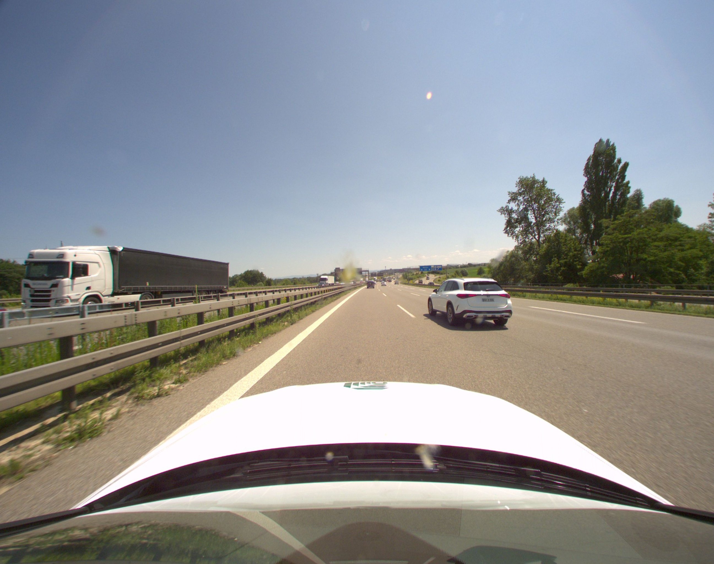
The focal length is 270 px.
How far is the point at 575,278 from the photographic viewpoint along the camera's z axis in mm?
50131

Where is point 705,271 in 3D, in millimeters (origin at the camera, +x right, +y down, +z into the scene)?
(35518, -962, 27650)

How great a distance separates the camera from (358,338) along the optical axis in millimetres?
7242

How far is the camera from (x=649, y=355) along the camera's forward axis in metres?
5.29

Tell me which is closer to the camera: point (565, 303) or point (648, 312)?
point (648, 312)

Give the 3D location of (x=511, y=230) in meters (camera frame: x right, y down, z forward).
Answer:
(39.10, -12.78, 70.00)

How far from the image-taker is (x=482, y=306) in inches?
285

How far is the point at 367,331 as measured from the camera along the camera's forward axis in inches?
332

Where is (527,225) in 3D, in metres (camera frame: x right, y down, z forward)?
(38.87, -12.76, 62.76)

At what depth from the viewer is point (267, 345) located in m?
6.63

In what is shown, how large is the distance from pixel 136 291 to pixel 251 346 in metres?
17.4

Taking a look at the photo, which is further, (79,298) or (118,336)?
(79,298)

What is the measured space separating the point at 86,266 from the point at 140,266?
315 cm

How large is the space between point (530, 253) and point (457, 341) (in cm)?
6978

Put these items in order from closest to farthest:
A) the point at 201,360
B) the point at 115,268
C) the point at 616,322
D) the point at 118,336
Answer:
1. the point at 201,360
2. the point at 118,336
3. the point at 616,322
4. the point at 115,268

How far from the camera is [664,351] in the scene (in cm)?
562

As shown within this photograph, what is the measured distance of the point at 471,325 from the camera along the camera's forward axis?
7679mm

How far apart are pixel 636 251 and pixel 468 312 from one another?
136 ft

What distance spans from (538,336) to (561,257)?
55795 mm

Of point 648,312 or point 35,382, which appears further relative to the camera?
point 648,312

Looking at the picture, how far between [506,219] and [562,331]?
2847 inches

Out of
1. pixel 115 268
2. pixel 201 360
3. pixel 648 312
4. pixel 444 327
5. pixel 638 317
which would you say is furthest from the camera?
pixel 115 268

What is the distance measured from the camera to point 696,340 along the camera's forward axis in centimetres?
659
